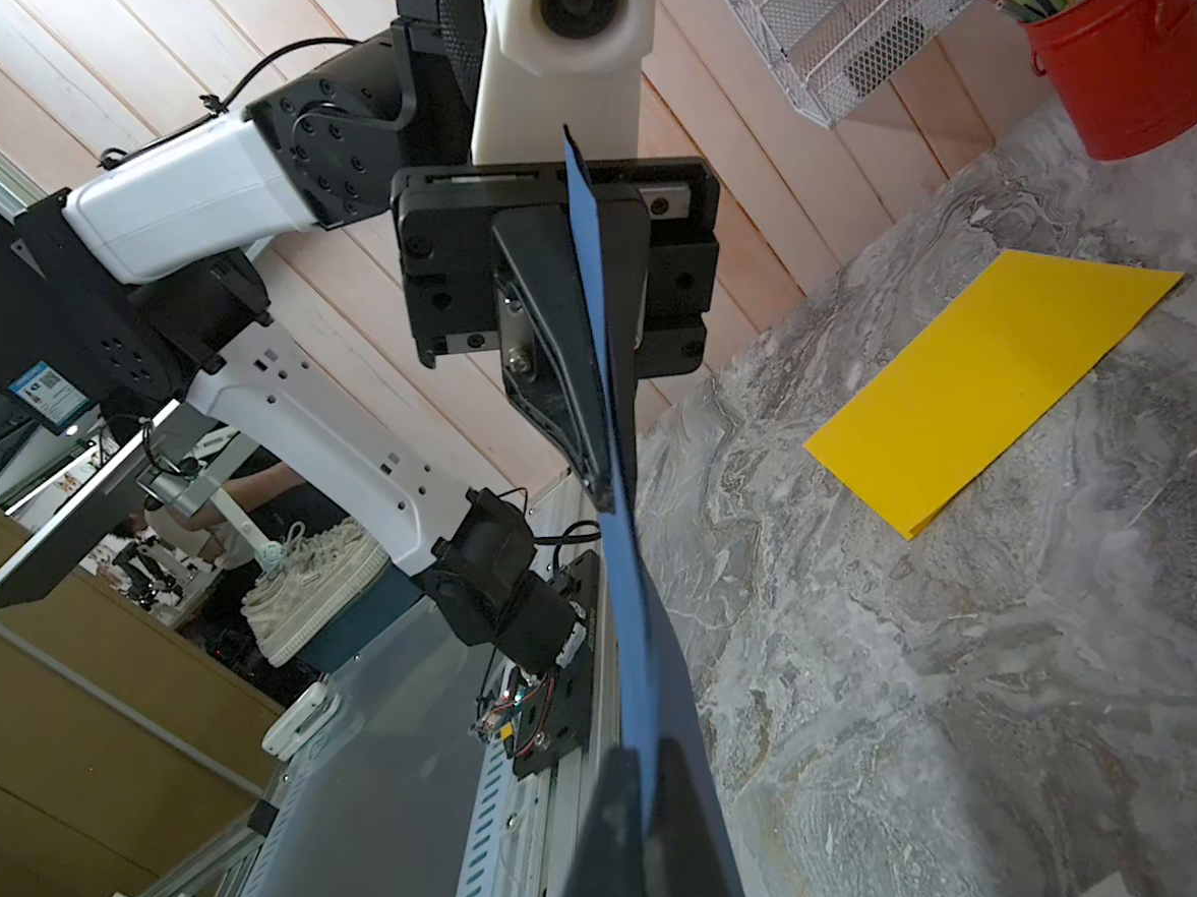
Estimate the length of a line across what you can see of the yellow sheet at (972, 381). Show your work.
Real span ≈ 20.8 cm
Endpoints: (856, 494), (1095, 263)
Apparent span = √((1095 - 856)² + (494 - 263)²) = 332 px
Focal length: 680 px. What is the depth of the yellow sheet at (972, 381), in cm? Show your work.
Distance = focal length · real span / apparent span = 680 · 20.8 / 332 = 42.6 cm
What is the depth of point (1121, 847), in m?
0.238
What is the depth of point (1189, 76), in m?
0.454
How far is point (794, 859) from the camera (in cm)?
31.9
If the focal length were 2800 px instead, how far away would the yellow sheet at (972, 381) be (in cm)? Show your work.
Distance = focal length · real span / apparent span = 2800 · 20.8 / 332 = 175.4 cm
